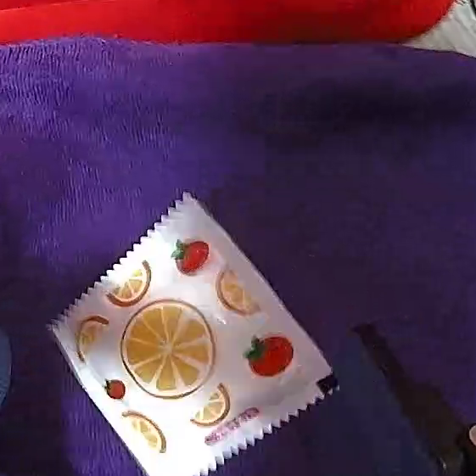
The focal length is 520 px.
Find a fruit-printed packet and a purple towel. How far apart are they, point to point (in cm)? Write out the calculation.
Fruit-printed packet: at (185, 349), depth: about 15.3 cm
Purple towel: at (397, 188), depth: about 17.6 cm
Offset in the image plane: about 9.1 cm
Depth offset = 17.6 - 15.3 = 2.3 cm
Straight-line distance = sqrt(offset in the image plane^2 + depth offset^2) = sqrt(9.1^2 + 2.3^2) = 9.4 cm
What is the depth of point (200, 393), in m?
0.147
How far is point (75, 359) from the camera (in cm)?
15.2
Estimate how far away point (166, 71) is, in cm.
16.1
